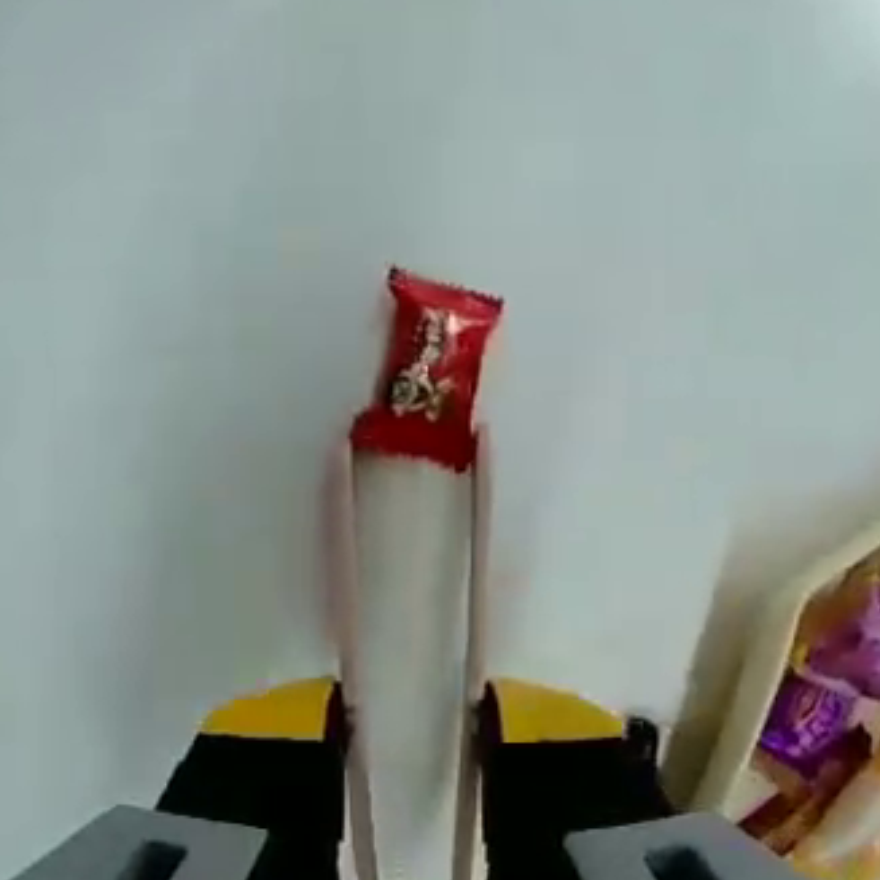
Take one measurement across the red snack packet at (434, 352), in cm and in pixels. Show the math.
True span ≈ 4.2 cm
Edge pixels: (409, 455), (451, 285)
Apparent span = sqrt((451 - 409)^2 + (455 - 285)^2) = 175 px
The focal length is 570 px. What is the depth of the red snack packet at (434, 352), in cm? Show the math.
Depth = focal length * true span / apparent span = 570 * 4.2 / 175 = 13.7 cm
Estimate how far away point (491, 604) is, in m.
0.138
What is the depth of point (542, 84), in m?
0.146
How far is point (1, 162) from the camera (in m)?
0.131
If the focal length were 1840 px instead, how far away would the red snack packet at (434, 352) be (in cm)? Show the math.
Depth = focal length * true span / apparent span = 1840 * 4.2 / 175 = 44.2 cm
